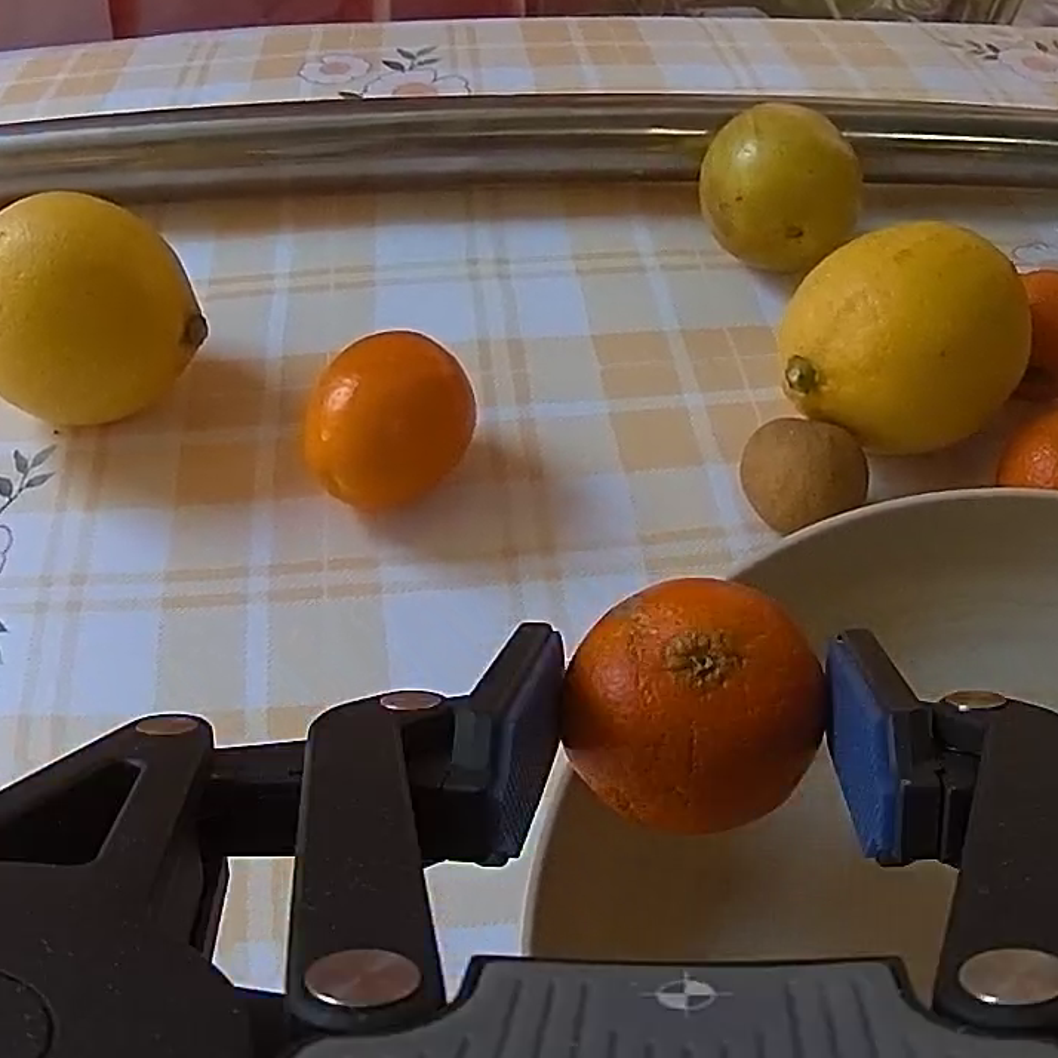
Q1. Starting from the small brown fruit located at (802, 473), which way in the image do you go to reach the round yellow-green fruit located at (778, 172): up or down? Format: JSON
A1. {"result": "up"}

Q2. Does the round yellow-green fruit located at (778, 172) measure narrower than 20 mm? Format: JSON
A2. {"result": false}

Q3. Does the small brown fruit located at (802, 473) have to move left or right to be centred horizontally in the picture? Format: JSON
A3. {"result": "left"}

